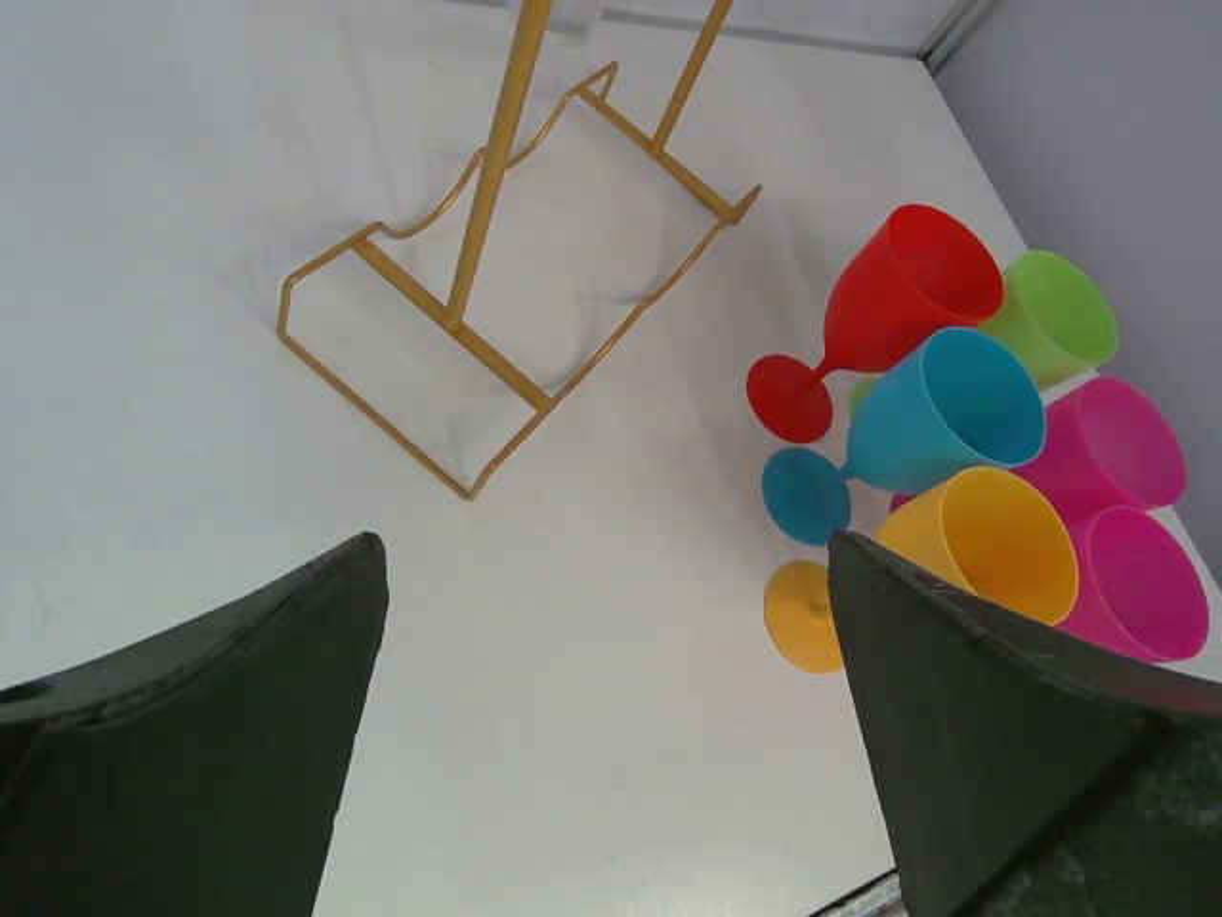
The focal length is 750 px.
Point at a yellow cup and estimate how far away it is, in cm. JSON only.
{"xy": [986, 533], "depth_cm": 40.1}
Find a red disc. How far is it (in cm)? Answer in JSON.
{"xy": [791, 405], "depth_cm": 55.9}
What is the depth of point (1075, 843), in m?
0.071
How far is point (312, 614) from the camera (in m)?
0.112
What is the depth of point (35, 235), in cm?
40.5
